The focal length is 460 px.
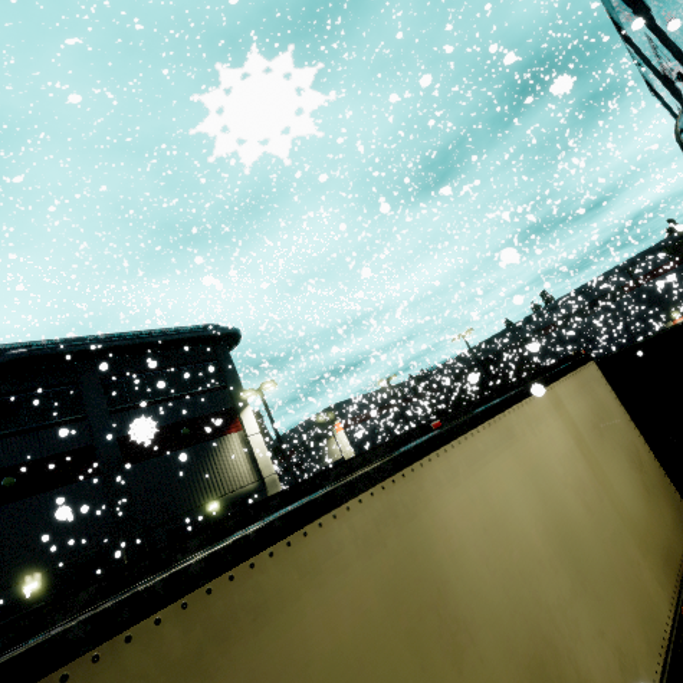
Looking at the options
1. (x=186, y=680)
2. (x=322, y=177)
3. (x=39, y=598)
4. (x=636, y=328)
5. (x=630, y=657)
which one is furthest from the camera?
(x=636, y=328)

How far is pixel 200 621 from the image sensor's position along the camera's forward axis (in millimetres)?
2074

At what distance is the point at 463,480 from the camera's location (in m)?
3.73

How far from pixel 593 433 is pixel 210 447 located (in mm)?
22954

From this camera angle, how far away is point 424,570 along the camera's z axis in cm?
304

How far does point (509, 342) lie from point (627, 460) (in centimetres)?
6366

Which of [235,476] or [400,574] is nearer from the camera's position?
[400,574]

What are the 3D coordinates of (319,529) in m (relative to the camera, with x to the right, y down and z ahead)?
(-0.12, 1.04, 2.67)

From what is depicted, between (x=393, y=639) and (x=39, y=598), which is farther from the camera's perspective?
(x=39, y=598)

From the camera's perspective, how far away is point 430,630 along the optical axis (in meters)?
2.86

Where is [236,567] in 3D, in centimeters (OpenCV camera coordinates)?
(-50, 106, 227)

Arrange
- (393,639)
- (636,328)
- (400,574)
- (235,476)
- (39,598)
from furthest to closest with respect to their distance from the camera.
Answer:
(636,328) > (235,476) > (39,598) > (400,574) > (393,639)

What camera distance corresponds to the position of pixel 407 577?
9.60 ft

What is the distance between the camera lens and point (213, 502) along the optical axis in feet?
80.7

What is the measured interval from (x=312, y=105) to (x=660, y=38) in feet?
56.9

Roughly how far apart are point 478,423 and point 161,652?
10.1ft

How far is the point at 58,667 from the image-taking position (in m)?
1.70

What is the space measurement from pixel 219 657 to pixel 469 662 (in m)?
1.66

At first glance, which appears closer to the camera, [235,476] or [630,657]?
[630,657]

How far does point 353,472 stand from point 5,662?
190cm

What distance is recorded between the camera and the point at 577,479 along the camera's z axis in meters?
5.01

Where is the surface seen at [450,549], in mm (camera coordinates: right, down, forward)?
(745, 1407, 3277)

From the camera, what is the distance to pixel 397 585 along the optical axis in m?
2.84
